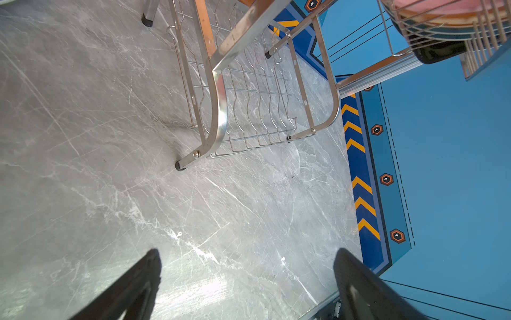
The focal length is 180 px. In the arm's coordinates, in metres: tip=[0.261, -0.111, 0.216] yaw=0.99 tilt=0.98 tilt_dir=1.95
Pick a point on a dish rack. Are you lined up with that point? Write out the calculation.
Dish rack: at (233, 77)
Spot straight below the gripper: (148, 231)
Error right in the picture ~ 0.128 m
Error up in the picture ~ 0.295 m
Picture right, in the arm's axes = (cos(yaw), sin(yaw)) = (cos(0.99), sin(0.99)) = (0.549, 0.836)
Picture up, in the arm's axes = (-sin(yaw), cos(yaw)) = (-0.836, 0.549)
Move = error right * picture right + error up * picture up = 0.128 * (0.549, 0.836) + 0.295 * (-0.836, 0.549) = (-0.176, 0.269) m
New position = tip + move = (0.261, -0.111) + (-0.176, 0.269) = (0.085, 0.158) m
Length of the move = sqrt((-0.176)**2 + 0.269**2) = 0.321 m
Lined up (within 0.02 m)? 0.321 >= 0.02, so no
